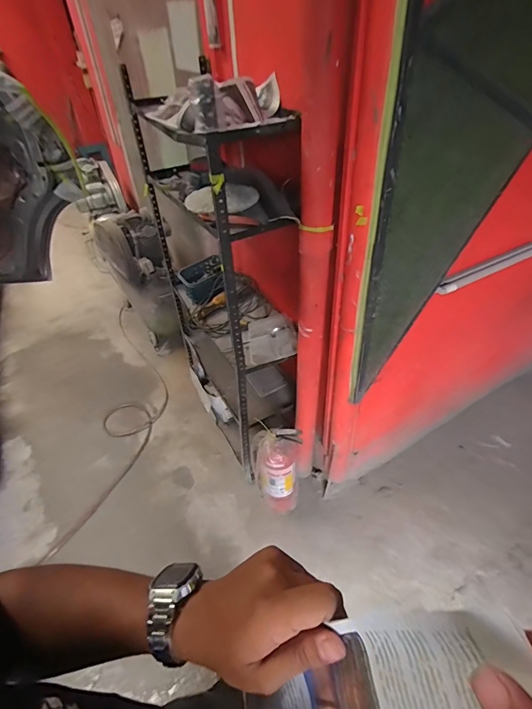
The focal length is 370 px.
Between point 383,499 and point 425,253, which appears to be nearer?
point 425,253

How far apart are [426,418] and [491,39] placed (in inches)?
55.66

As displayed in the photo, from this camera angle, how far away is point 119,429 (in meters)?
2.031

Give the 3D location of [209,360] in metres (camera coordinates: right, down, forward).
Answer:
(-0.289, 0.032, 1.891)

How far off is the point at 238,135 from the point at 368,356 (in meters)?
0.720

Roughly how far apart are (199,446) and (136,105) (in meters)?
1.552

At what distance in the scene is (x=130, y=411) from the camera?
2.131 m

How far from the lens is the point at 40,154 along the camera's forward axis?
6.115 feet

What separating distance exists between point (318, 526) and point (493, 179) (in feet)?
4.689

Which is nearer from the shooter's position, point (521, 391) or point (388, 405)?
point (388, 405)

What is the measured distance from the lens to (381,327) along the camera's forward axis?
1137 mm

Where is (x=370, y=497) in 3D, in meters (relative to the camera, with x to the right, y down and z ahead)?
(0.468, 0.638, 1.659)

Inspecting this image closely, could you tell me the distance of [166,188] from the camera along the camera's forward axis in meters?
1.329

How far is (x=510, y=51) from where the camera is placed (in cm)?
77.4

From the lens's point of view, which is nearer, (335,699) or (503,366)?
(335,699)

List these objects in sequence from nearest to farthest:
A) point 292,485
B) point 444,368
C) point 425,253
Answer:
point 425,253 → point 292,485 → point 444,368

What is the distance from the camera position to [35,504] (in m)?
1.701

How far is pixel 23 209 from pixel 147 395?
1206mm

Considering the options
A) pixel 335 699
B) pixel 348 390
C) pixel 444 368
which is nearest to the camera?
pixel 335 699

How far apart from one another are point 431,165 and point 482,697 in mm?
959

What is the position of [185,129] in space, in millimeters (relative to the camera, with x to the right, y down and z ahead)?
(-208, -585, 965)

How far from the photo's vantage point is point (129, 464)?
6.138 feet

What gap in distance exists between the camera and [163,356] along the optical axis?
2544 mm
